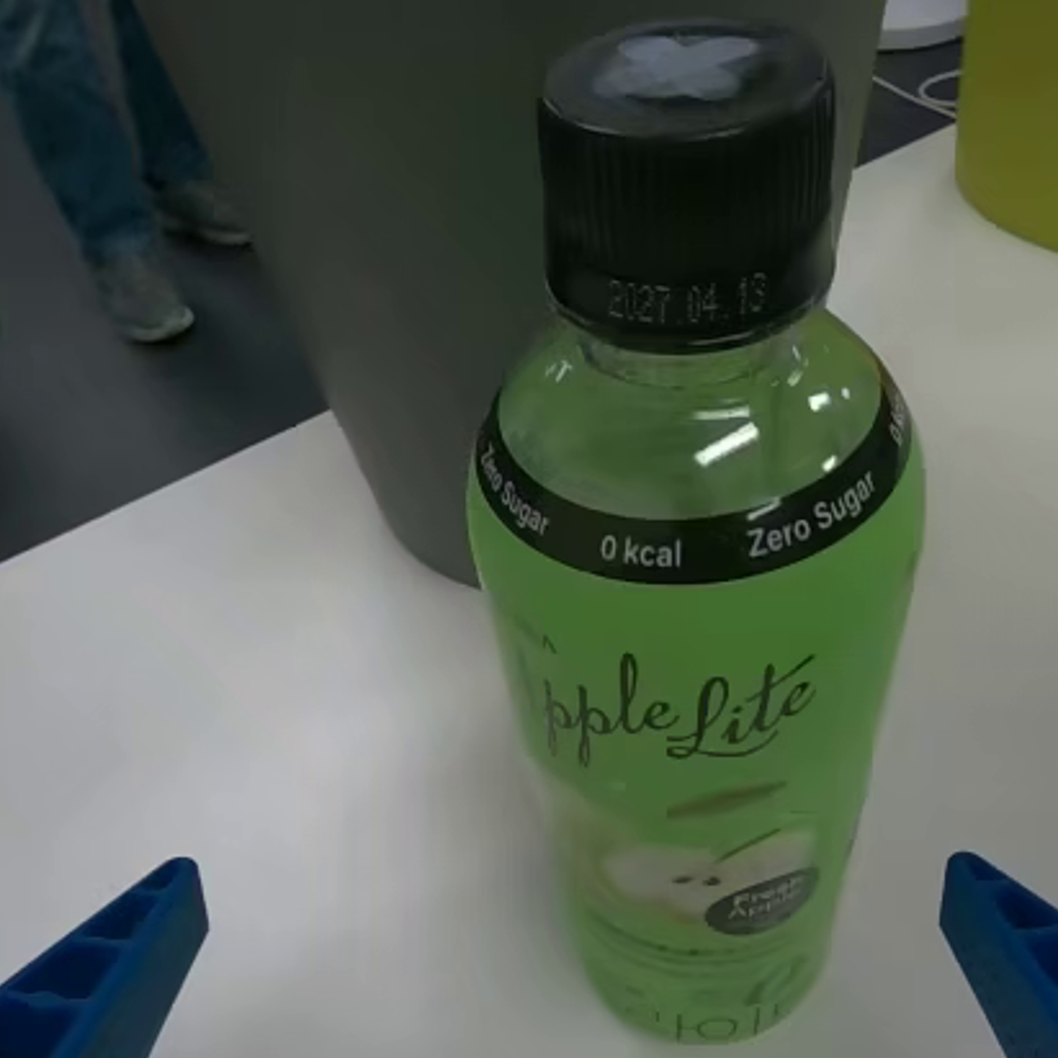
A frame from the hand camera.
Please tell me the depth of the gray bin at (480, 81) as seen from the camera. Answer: Around 19.3 centimetres
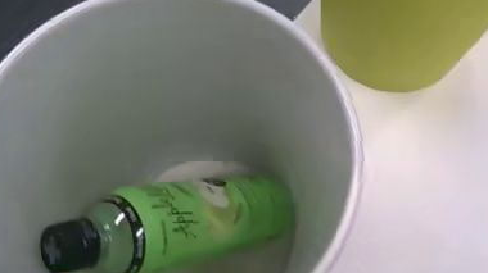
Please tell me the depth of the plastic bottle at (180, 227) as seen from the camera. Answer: Around 37.1 centimetres
